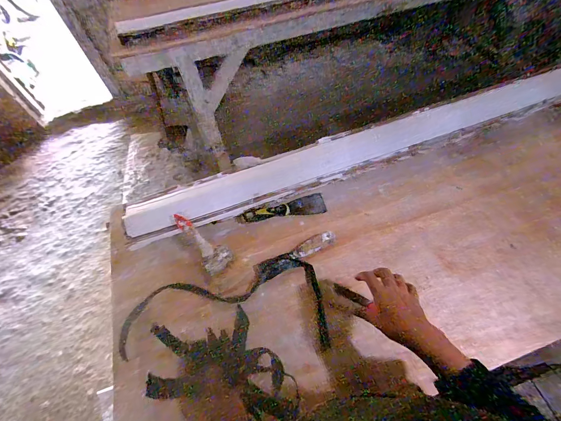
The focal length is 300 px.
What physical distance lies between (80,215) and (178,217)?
5.099 ft

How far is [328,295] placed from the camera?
1.883 feet

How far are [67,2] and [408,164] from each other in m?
2.131

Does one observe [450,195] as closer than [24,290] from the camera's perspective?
Yes

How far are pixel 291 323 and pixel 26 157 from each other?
2551 millimetres

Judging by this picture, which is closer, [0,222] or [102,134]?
[0,222]

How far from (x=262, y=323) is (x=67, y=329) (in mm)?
1454

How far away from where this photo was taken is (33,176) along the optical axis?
2.018 metres

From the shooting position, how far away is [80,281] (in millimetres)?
1544

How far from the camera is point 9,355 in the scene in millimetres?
1430

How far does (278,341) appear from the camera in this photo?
55.2 centimetres

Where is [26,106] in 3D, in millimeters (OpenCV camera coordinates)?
(-1780, -726, 2085)

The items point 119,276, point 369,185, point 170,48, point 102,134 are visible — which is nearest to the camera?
point 119,276

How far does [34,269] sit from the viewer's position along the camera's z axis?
5.411ft

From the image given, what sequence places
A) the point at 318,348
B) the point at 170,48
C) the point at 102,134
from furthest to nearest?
the point at 102,134 → the point at 170,48 → the point at 318,348

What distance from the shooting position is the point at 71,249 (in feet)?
5.492

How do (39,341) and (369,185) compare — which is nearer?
(369,185)

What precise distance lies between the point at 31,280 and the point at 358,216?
180.8 cm

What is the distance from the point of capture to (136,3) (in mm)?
1759

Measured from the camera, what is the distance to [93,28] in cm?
182.3

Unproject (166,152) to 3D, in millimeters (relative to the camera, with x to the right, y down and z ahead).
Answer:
(-789, -404, 2060)

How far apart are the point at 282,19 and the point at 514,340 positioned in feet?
4.929

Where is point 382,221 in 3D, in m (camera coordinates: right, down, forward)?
(0.235, 0.026, 0.684)
